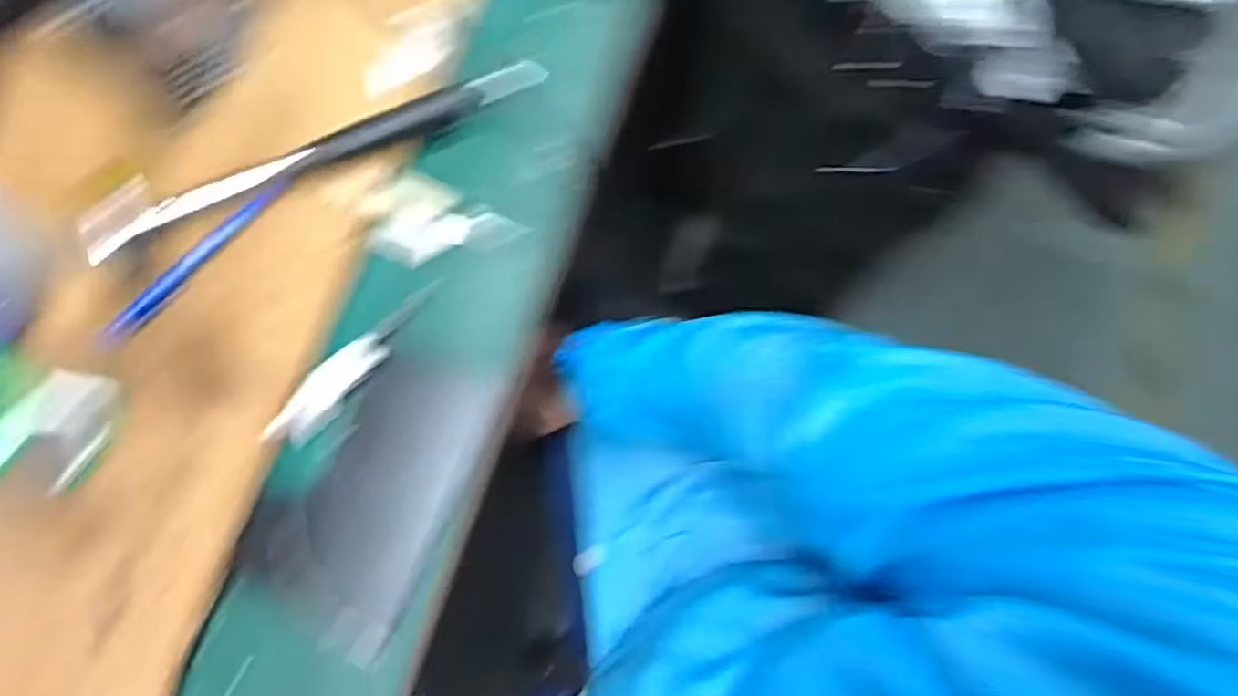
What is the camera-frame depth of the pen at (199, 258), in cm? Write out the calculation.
Edge pixels: (113, 337), (279, 180)
Physical size across the view ≈ 15.2 cm
Size in the image = √((279 - 113)² + (337 - 180)²) = 228 px
Focal length ≈ 680 px
Distance from the camera = focal length × physical size / size in the image = 680 × 15.2 / 228 = 45.3 cm
